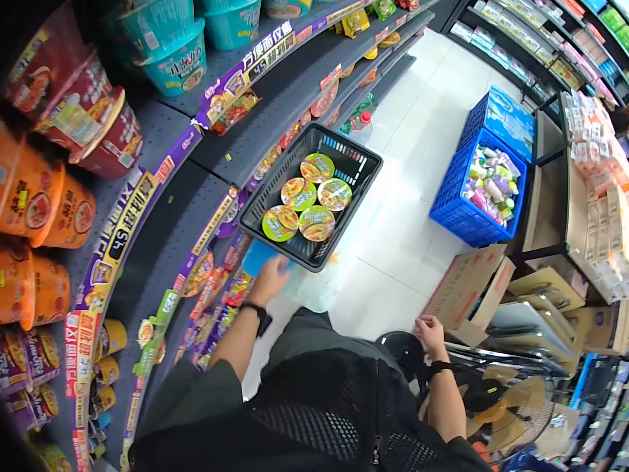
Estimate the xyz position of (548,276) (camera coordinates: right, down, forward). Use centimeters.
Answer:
(137.8, 23.4, 101.5)

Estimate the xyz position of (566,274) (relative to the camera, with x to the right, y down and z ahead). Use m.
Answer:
(1.502, 0.227, 0.948)

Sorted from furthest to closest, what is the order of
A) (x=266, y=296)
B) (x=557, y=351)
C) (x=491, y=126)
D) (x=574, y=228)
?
(x=491, y=126) > (x=557, y=351) > (x=574, y=228) > (x=266, y=296)

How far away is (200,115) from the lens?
35.2 cm

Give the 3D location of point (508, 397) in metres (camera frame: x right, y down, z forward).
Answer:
(0.645, 0.571, 0.550)

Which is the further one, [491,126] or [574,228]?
[491,126]

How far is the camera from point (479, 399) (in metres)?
0.504

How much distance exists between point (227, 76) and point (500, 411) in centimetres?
99.2

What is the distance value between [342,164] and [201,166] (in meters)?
0.583

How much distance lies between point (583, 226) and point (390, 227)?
1.203 metres

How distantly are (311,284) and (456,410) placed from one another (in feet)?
2.380

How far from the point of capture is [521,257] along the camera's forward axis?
43.85 inches

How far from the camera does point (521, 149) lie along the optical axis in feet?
4.292

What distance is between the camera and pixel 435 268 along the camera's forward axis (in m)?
1.505

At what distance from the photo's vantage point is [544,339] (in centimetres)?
91.1

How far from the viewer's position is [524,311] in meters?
0.943

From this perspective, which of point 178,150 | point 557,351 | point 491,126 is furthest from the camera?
point 491,126

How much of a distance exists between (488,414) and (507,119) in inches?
75.95

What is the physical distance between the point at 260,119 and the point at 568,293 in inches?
74.01

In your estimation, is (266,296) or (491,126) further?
(491,126)

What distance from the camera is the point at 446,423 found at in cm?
35.0

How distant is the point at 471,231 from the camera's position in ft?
4.640

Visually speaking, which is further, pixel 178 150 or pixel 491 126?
pixel 491 126
